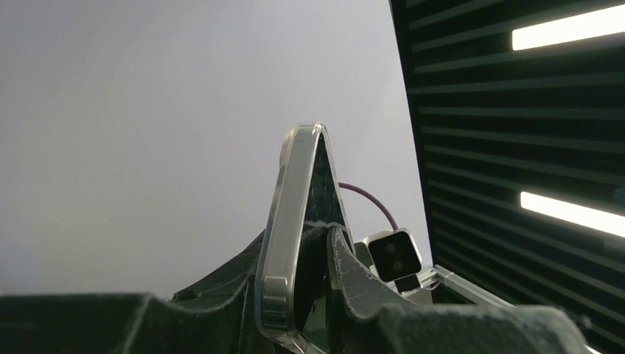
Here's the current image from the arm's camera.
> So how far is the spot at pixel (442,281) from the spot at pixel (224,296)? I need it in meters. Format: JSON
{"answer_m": 1.016}
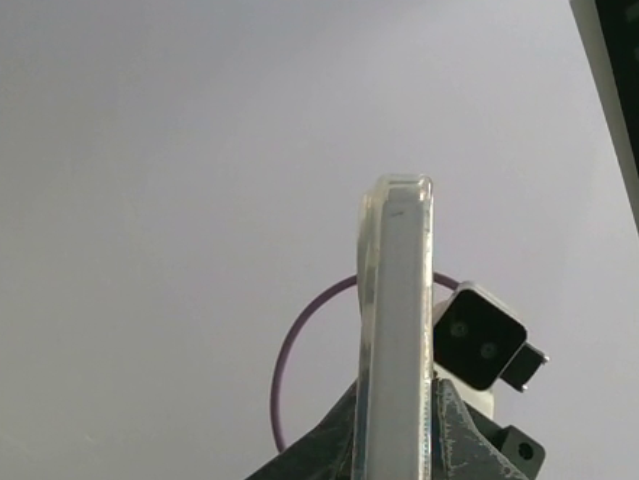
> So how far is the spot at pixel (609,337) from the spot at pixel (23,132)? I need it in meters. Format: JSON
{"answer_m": 0.778}
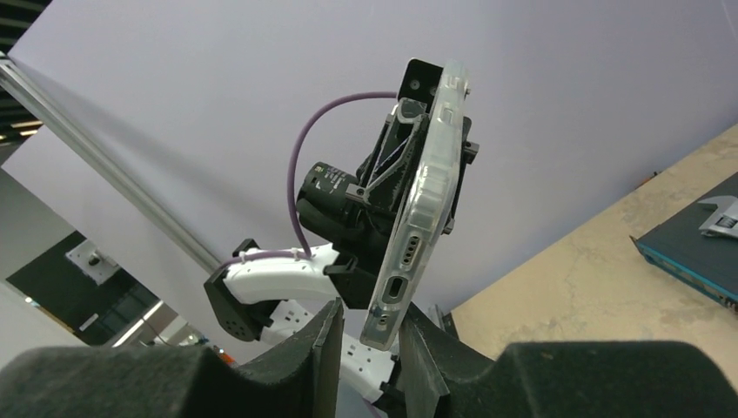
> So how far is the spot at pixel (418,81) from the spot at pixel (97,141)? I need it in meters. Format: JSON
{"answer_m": 0.708}
